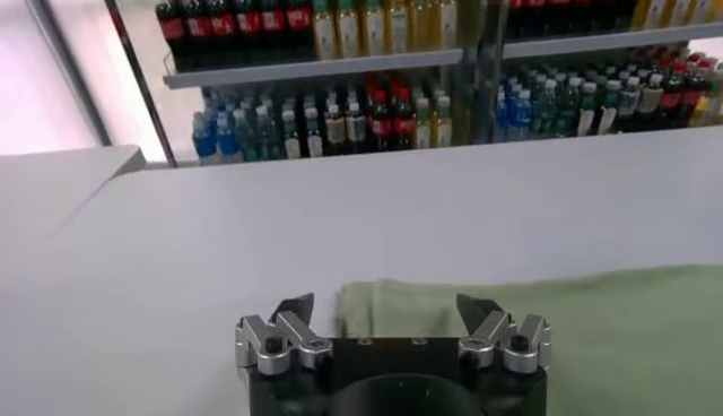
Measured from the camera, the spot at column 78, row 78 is 67.0 inches away.
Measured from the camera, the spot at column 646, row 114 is 49.4 inches away.
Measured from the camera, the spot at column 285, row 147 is 49.4 inches away.
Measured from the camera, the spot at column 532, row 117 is 49.3 inches away.
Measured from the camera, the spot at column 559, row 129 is 50.2 inches away.
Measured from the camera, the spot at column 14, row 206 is 14.8 inches away.
